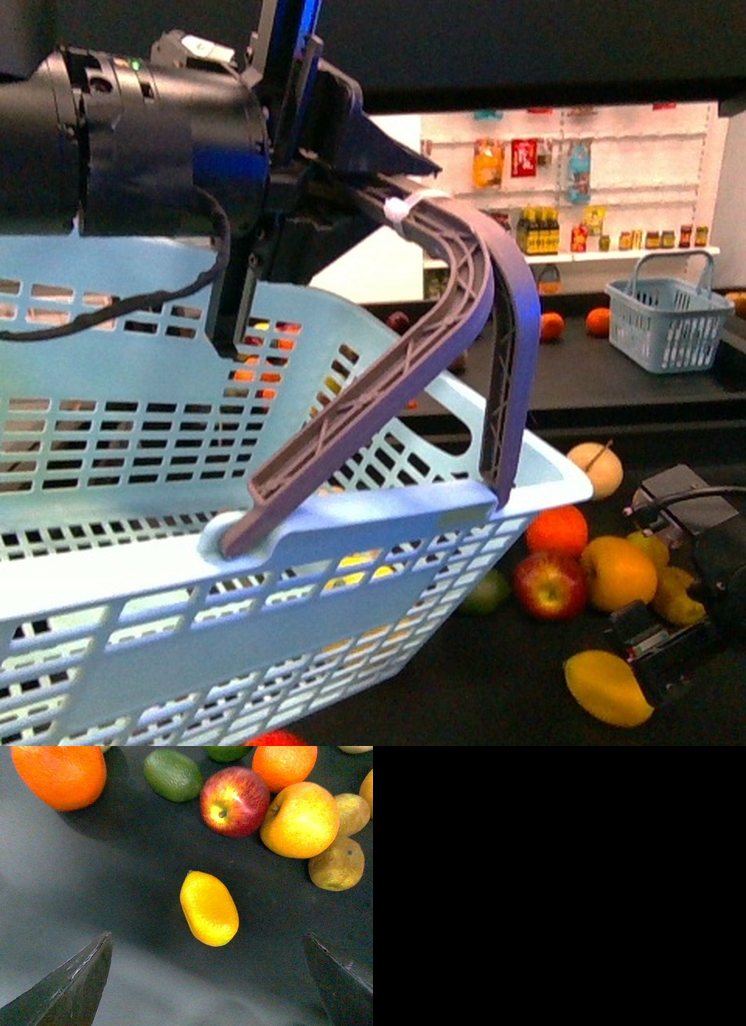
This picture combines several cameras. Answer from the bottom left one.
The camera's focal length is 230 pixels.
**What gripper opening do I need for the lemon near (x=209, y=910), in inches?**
2.0 in

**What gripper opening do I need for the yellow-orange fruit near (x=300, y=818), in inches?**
2.9 in

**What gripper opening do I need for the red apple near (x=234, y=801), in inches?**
2.9 in

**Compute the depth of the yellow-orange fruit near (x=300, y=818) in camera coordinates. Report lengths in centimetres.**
22.9 cm

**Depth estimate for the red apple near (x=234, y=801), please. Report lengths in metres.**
0.240 m

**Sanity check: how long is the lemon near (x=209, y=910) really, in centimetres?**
7.9 cm

